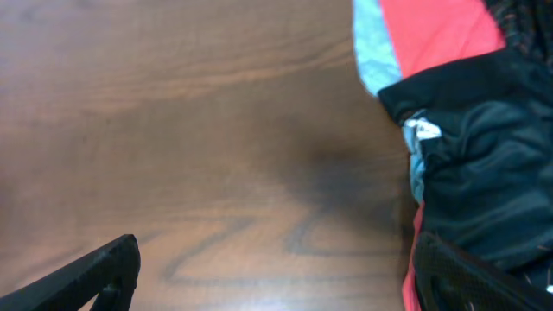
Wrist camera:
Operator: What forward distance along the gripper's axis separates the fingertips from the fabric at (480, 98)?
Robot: around 0.206 meters
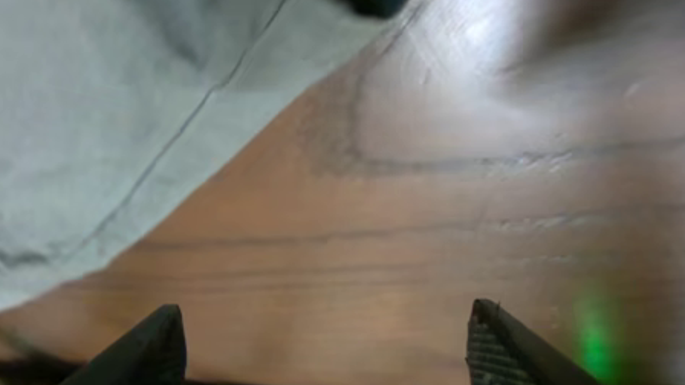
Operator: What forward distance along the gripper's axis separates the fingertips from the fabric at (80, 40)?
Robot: around 0.049 meters
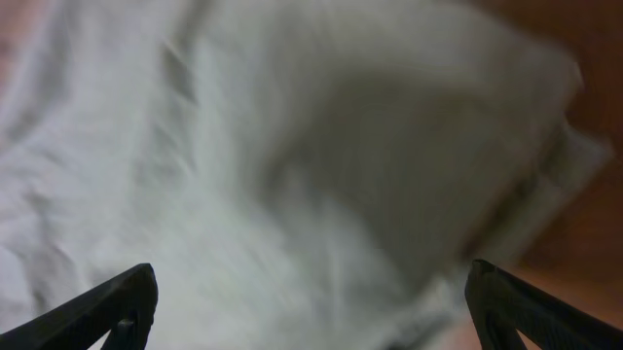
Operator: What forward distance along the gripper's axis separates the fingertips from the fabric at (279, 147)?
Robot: around 0.075 meters
